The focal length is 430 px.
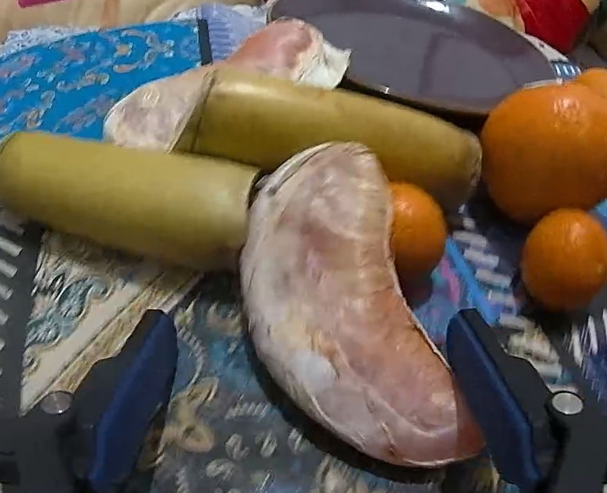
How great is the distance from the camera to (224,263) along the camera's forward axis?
0.128 metres

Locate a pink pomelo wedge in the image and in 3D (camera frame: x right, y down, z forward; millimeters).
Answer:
[352,298], at (13, 13, 109)

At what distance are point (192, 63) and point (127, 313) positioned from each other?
16.3 centimetres

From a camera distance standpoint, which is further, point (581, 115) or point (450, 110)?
point (450, 110)

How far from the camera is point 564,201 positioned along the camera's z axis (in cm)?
13.7

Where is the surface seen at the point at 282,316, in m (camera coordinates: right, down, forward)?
(-0.006, 0.018, 0.111)

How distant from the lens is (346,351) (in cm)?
10.4

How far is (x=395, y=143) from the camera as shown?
0.141 meters

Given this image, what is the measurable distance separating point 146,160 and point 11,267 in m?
0.068

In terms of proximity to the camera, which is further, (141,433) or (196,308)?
(196,308)

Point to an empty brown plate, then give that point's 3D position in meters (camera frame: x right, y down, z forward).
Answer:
(422, 52), at (0.080, -0.128, 0.258)

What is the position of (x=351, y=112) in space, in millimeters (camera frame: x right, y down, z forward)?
(16, -44, 138)

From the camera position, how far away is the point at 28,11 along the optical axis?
367 millimetres

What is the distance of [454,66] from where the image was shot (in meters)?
0.248

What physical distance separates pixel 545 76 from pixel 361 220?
209 mm

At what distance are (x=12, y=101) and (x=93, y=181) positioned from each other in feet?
0.440

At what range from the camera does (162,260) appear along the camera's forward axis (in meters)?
0.132

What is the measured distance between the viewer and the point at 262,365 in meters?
0.123

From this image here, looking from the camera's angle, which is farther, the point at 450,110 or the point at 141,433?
the point at 450,110
